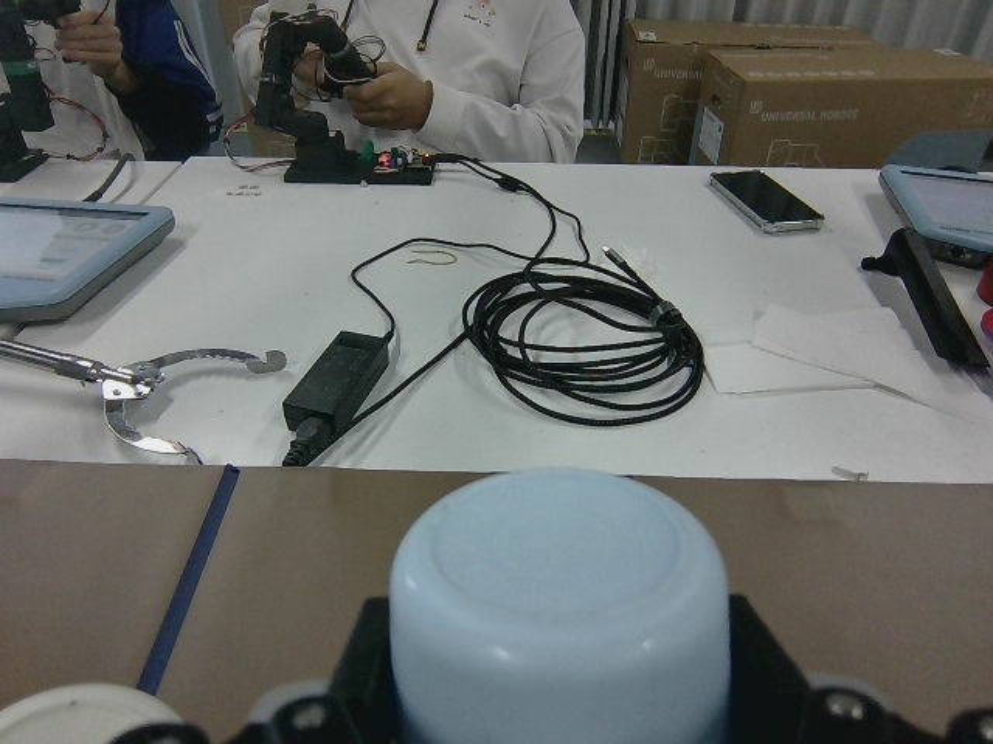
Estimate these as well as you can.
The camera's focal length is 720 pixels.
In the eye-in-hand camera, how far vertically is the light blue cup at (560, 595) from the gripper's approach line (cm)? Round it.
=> 3 cm up
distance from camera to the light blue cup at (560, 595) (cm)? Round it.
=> 11 cm
